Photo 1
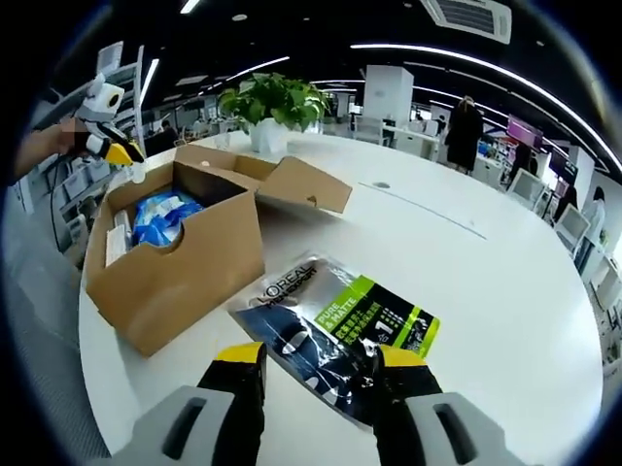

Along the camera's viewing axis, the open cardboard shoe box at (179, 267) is 127 mm out.
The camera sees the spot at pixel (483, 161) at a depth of 1925 mm.
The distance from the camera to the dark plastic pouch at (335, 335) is 159 mm.
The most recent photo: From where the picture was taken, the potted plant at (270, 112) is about 536 mm away.
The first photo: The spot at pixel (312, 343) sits 153 mm from the camera.
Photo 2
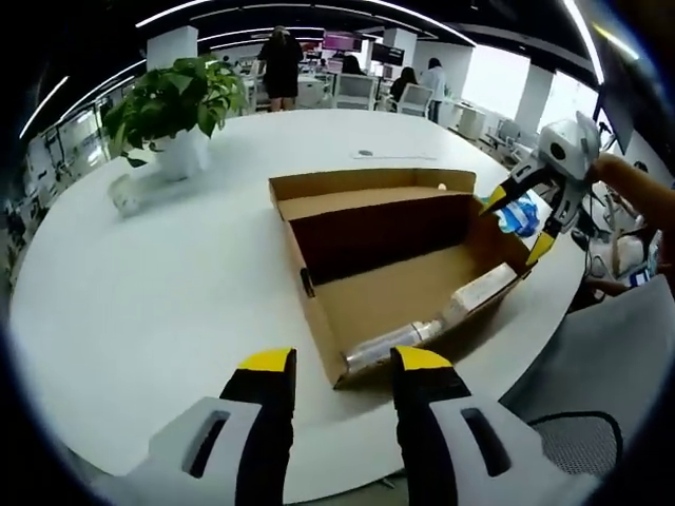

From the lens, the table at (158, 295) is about 226 mm away.
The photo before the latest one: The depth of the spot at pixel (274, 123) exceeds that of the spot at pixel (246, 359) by 507 mm.
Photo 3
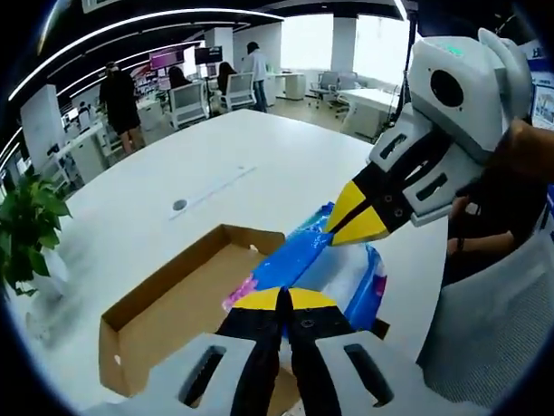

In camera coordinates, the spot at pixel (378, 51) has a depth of 2883 mm.
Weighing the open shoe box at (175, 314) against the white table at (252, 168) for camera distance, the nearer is the open shoe box.
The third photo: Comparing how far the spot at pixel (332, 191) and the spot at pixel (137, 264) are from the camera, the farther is the spot at pixel (332, 191).
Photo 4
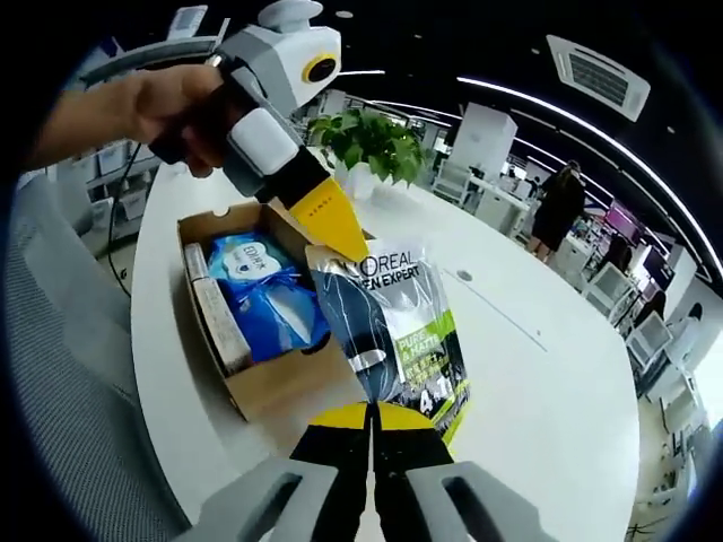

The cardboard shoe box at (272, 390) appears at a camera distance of 171 mm.
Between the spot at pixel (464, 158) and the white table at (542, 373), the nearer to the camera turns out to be the white table at (542, 373).
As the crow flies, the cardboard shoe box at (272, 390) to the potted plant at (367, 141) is 646 mm.
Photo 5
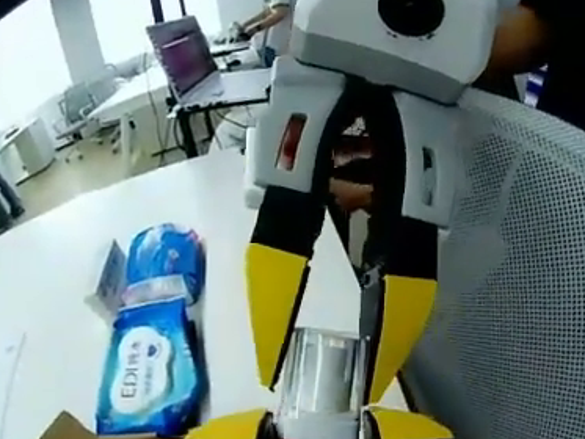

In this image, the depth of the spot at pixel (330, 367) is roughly 99 mm.
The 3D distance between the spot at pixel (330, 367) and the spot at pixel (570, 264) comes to 184 mm.
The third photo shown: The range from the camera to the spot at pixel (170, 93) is 1782 mm.
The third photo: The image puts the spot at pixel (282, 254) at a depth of 151 mm.
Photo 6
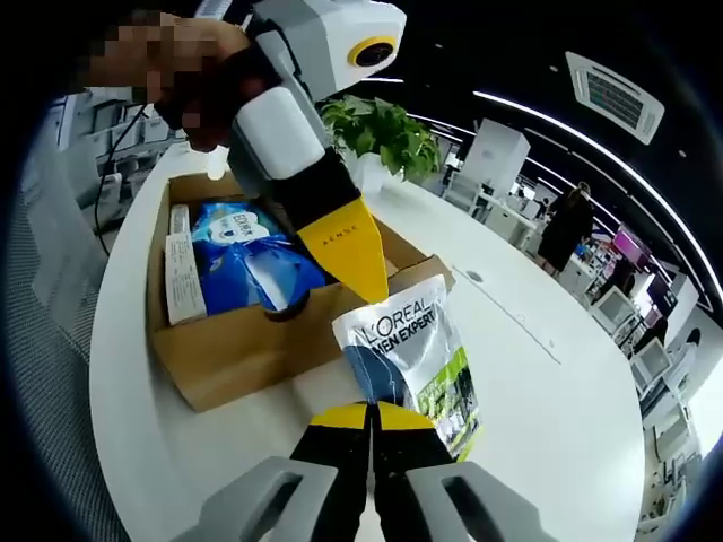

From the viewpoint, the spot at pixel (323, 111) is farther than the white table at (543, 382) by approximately 286 mm.
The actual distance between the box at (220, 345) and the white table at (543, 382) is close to 384 mm.
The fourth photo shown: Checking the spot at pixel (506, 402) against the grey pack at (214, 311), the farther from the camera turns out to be the spot at pixel (506, 402).
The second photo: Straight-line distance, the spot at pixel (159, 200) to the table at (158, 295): 272 mm.
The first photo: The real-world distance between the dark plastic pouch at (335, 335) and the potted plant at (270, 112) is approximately 658 mm.
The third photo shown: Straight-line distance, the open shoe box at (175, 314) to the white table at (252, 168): 443 mm.
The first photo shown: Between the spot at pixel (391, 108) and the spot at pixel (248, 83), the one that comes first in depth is the spot at pixel (248, 83).
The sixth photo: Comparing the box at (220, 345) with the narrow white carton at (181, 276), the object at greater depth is the narrow white carton.
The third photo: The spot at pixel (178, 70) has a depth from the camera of 1889 mm.
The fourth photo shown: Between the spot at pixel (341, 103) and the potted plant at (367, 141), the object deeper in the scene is the spot at pixel (341, 103).
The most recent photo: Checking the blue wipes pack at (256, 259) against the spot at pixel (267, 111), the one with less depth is the spot at pixel (267, 111).
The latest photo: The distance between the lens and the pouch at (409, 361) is 130 mm.
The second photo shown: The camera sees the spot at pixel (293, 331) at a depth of 231 mm.
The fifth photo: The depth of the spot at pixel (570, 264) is 162 mm.
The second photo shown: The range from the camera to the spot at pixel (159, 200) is 363 mm.
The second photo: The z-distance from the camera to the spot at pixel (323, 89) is 2538 mm.
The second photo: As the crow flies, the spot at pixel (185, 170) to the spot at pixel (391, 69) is 4103 mm.
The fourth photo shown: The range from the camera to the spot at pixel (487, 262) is 614 mm.
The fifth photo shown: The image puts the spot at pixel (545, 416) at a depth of 152 mm.
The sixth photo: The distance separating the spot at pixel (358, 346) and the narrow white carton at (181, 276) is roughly 138 mm.
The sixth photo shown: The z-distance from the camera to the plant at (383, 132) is 542 mm.
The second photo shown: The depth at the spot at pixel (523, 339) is 237 mm.
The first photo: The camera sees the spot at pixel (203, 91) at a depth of 4172 mm.
